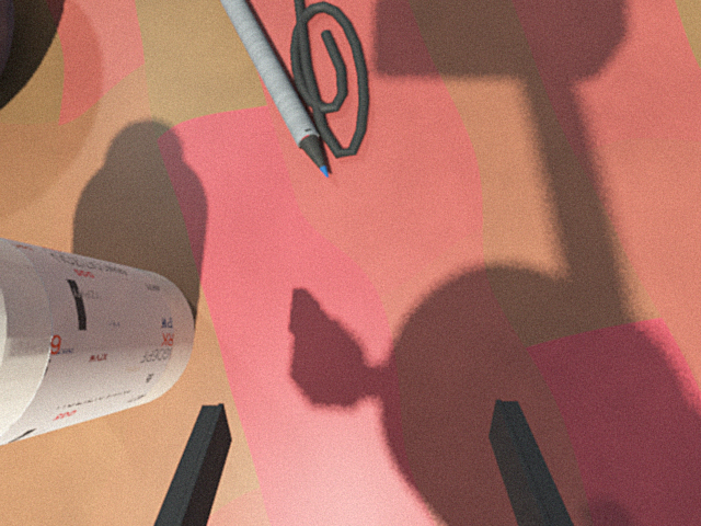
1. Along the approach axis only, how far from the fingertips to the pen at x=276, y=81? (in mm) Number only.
106
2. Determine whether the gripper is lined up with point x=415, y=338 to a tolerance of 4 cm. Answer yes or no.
yes
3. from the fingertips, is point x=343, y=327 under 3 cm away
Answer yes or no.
no
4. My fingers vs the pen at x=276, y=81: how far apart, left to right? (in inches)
left by 1.2
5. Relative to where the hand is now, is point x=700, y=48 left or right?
right
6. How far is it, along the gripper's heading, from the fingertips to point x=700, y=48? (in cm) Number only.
10.3
